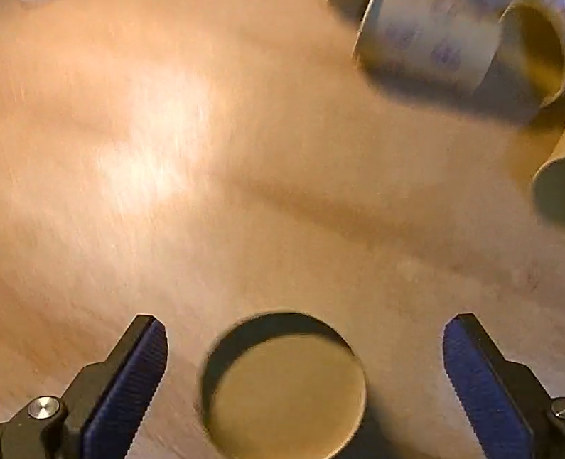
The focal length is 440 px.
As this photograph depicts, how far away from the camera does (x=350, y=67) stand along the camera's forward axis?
28.2cm

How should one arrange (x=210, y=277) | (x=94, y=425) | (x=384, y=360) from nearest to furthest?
(x=94, y=425)
(x=384, y=360)
(x=210, y=277)

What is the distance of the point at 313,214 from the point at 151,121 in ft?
0.403

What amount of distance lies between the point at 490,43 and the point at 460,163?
0.257 ft

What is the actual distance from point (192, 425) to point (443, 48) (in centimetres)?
25.2

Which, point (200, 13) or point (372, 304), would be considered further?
point (200, 13)

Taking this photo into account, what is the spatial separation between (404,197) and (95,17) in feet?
0.949

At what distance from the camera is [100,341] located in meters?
0.216

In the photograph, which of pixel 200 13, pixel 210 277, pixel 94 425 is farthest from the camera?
pixel 200 13

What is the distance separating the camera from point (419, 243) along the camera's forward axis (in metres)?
0.231

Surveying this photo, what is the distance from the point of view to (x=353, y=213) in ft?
0.787

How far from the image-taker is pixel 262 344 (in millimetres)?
135

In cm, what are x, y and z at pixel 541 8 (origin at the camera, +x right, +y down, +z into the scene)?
(16.7, -14.1, 22.0)

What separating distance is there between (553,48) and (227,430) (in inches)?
12.17

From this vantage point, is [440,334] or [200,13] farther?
[200,13]

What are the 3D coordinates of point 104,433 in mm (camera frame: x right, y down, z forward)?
(-36, 42, 77)

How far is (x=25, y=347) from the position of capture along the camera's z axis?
214mm

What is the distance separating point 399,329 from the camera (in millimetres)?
213

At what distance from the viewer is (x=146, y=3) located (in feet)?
1.049

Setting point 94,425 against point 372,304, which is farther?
point 372,304

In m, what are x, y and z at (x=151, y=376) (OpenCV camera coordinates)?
(-0.034, 0.039, 0.107)

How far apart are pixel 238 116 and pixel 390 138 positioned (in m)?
0.096

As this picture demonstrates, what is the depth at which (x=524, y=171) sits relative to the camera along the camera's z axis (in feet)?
0.804
